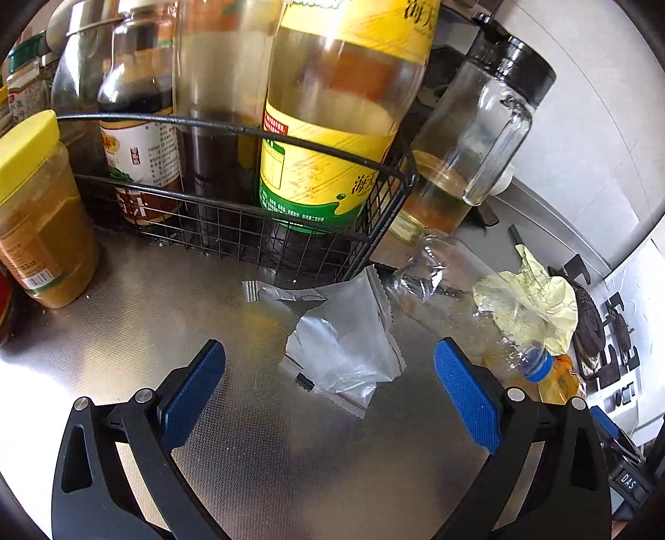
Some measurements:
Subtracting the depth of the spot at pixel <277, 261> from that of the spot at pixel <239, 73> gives -3.1 inches.
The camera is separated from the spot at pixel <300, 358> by 4.8 inches.
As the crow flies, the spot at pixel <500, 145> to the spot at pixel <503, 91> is 1.6 inches.
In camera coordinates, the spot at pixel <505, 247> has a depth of 11.8 inches.
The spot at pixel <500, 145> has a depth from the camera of 4.4 inches.
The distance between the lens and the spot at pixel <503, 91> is 4.1 inches.
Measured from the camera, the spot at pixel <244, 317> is 5.7 inches away.
